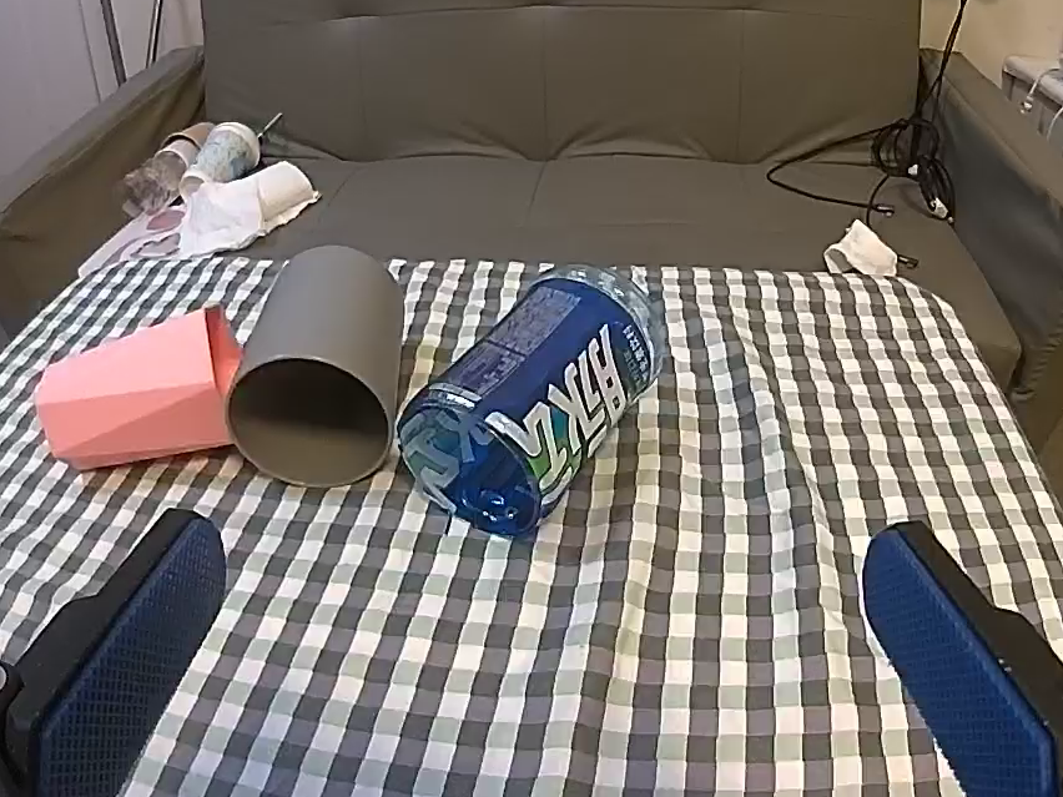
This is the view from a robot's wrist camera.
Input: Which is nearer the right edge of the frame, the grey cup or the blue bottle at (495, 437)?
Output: The blue bottle.
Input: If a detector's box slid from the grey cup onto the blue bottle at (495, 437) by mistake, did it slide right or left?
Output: Right.
